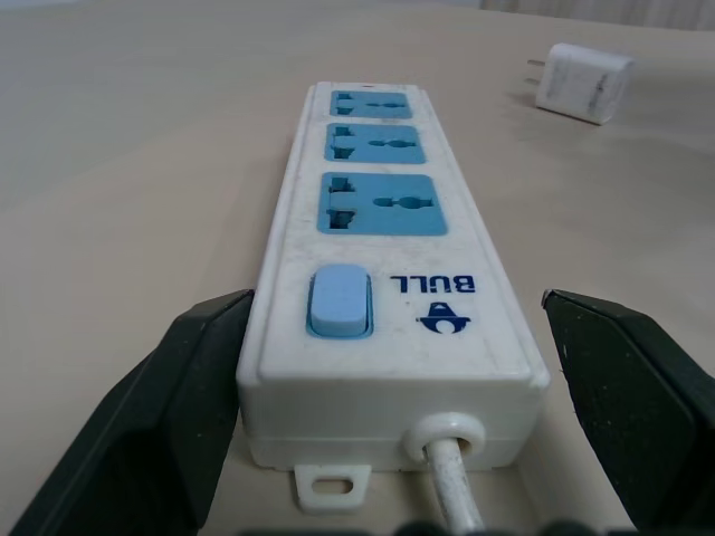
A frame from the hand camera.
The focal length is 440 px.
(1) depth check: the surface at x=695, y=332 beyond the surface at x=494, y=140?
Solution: No.
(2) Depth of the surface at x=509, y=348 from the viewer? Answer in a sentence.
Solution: The distance between the lens and the surface at x=509, y=348 is 8 cm.
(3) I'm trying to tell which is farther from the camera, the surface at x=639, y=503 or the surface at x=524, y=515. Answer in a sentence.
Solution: Between the surface at x=639, y=503 and the surface at x=524, y=515, the one lying at greater depth is the surface at x=524, y=515.
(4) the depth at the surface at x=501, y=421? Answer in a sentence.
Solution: The surface at x=501, y=421 appears at a camera distance of 8 cm.
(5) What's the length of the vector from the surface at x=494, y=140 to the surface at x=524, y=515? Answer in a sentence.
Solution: The distance of the surface at x=494, y=140 from the surface at x=524, y=515 is about 19 cm.
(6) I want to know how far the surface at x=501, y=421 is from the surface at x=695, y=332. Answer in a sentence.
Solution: A straight line from the surface at x=501, y=421 to the surface at x=695, y=332 would be 9 cm long.
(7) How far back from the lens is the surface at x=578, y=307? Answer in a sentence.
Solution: The camera is separated from the surface at x=578, y=307 by 9 cm.
